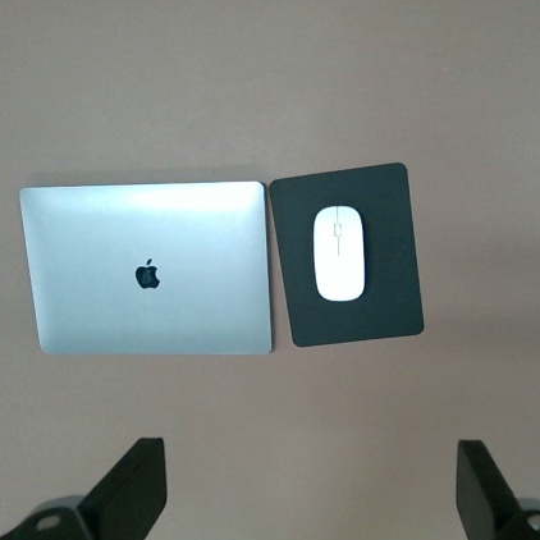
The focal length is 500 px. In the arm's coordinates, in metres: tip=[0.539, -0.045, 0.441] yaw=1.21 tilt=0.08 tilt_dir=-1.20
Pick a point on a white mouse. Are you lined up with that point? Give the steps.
White mouse: at (335, 228)
Spot straight below the gripper: (354, 280)
Offset right in the image ≈ -0.020 m
Offset up in the image ≈ 0.061 m
Image right, in the arm's axes = (cos(yaw), sin(yaw)) = (cos(1.21), sin(1.21)) = (0.353, 0.936)
Image up, in the arm's axes = (-sin(yaw), cos(yaw)) = (-0.936, 0.353)
Move = offset right × image right + offset up × image up = -0.020 × (0.353, 0.936) + 0.061 × (-0.936, 0.353) = (-0.064, 0.003) m
Goal = tip + move = (0.539, -0.045) + (-0.064, 0.003) = (0.475, -0.042) m
Length of the move = √((-0.064)² + 0.003²) = 0.064 m
Lined up (within 0.02 m)? 0.064 ≥ 0.02, so no
